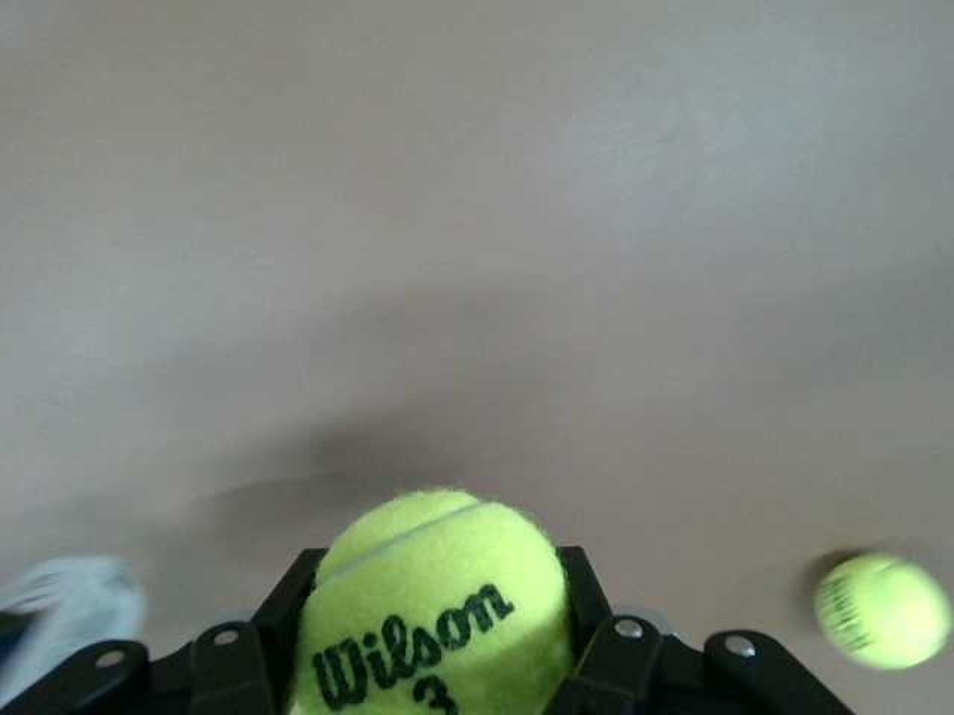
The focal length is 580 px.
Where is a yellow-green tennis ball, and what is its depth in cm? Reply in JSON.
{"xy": [436, 611], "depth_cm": 11.1}
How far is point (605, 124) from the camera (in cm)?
36.6
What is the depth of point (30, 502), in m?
0.46
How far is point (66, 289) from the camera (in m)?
0.42
